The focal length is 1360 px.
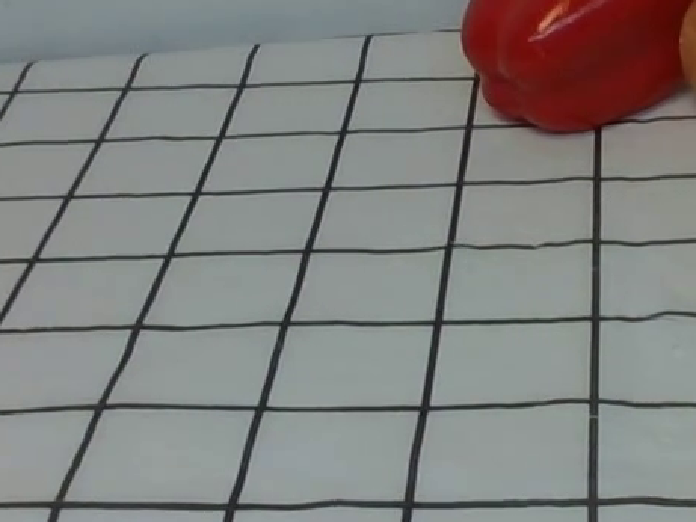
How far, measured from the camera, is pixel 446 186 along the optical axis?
46.7 cm

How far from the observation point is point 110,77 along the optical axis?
57.0cm

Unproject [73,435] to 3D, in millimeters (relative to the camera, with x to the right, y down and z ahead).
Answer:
(-77, 49, 386)

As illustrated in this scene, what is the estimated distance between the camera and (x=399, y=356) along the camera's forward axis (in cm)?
39.3

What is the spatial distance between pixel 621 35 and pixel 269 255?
14.2cm

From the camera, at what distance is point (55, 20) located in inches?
23.34

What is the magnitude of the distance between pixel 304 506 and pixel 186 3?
0.295 metres

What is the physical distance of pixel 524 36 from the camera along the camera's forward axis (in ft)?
1.535

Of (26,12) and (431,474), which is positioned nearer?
(431,474)

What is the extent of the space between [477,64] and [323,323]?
12.8 cm

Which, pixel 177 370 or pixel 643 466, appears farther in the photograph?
pixel 177 370

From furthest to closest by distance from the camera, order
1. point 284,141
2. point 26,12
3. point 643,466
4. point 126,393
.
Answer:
point 26,12 → point 284,141 → point 126,393 → point 643,466

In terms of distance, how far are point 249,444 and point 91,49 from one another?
279 millimetres

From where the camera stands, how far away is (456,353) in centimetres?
39.0

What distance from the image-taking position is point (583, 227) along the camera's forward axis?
0.435 m

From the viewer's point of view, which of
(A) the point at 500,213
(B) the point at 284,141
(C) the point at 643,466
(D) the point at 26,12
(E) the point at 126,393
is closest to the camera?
(C) the point at 643,466

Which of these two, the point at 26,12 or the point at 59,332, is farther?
the point at 26,12

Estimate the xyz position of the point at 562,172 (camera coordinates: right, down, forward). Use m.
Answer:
(0.073, -0.030, 0.464)

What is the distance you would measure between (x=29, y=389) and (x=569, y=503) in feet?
0.545

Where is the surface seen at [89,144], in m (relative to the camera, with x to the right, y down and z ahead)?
(-0.097, -0.044, 0.526)

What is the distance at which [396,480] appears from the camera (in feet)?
1.150

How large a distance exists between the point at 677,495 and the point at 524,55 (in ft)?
0.621

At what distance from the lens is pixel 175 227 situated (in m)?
0.469
